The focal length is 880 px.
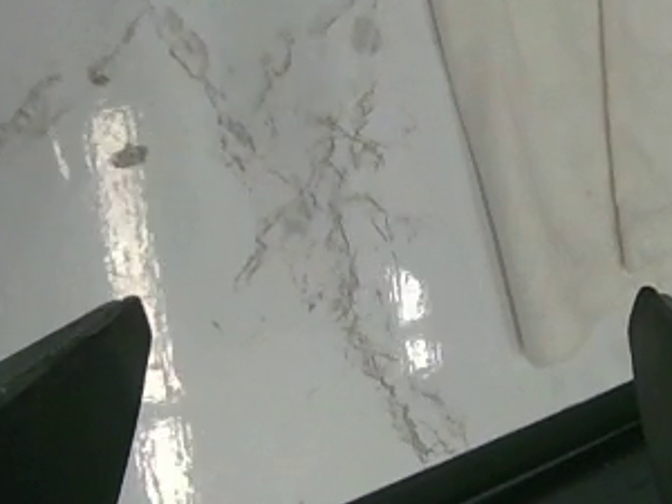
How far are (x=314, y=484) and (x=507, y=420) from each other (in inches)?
3.64

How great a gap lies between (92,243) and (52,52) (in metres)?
0.057

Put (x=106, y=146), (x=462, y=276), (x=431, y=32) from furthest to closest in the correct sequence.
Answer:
(x=462, y=276) > (x=431, y=32) > (x=106, y=146)

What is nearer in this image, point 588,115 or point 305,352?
point 305,352

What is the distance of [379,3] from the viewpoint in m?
0.306

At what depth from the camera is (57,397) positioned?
11.4 cm

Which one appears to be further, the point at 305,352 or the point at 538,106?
the point at 538,106

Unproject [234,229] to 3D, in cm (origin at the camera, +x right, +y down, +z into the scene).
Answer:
(-3.3, -0.8, 29.0)

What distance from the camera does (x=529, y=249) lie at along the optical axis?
1.177ft

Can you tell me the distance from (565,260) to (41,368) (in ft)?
0.960

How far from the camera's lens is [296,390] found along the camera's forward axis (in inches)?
12.28

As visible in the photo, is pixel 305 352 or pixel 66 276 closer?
pixel 66 276

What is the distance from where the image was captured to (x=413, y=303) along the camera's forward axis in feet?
1.092

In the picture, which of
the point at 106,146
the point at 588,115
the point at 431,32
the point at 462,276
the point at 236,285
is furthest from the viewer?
the point at 588,115

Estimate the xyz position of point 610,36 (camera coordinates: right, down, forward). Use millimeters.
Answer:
(118, -93, 368)

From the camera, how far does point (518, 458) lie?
37.7 centimetres

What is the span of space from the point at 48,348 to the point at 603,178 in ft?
0.997

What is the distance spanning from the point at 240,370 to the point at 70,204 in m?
0.080

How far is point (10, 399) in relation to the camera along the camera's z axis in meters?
0.102

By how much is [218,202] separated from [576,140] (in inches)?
6.45

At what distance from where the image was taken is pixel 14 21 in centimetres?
24.6

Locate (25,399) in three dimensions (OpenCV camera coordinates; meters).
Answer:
(-0.036, 0.017, 0.105)

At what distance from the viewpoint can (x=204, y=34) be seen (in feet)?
0.902
